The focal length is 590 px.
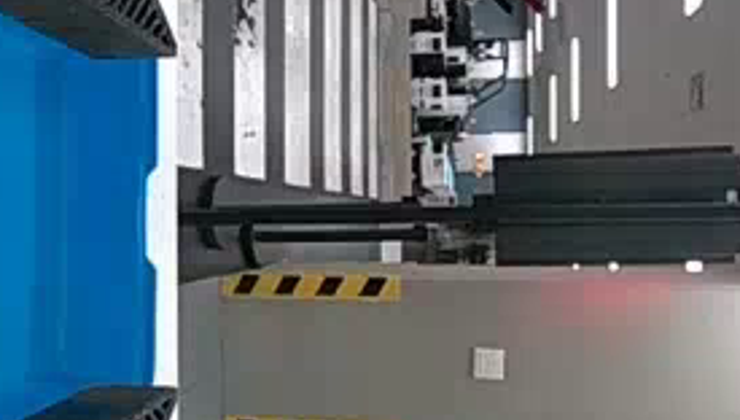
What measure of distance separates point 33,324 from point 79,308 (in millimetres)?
39

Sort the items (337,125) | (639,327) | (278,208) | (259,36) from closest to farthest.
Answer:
1. (278,208)
2. (639,327)
3. (259,36)
4. (337,125)

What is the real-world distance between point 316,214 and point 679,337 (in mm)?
1570

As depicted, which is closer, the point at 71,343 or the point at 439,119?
the point at 71,343

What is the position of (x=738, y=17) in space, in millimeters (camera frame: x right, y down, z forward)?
(2300, -1202, 3557)

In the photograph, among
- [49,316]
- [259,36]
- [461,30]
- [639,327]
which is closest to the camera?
[49,316]

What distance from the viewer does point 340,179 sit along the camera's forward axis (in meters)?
4.897

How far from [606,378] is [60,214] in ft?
7.508

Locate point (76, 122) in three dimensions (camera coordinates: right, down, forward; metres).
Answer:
(-0.253, -0.076, 0.513)

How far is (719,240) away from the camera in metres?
1.641

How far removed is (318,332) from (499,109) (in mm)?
7691

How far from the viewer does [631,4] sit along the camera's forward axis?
5.933m

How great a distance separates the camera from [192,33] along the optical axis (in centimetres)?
237.9

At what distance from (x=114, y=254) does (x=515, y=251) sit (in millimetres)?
1416

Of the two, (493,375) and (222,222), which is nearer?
(222,222)

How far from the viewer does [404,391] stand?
2.458 m

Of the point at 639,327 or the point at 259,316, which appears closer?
the point at 639,327

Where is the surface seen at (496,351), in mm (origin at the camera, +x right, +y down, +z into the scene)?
(526, 586, 2396)

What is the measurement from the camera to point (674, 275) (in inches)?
96.34

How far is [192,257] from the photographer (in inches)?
93.90

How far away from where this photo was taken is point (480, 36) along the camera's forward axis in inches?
360.83

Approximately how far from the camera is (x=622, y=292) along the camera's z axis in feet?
7.606

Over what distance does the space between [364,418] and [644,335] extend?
120.4 cm
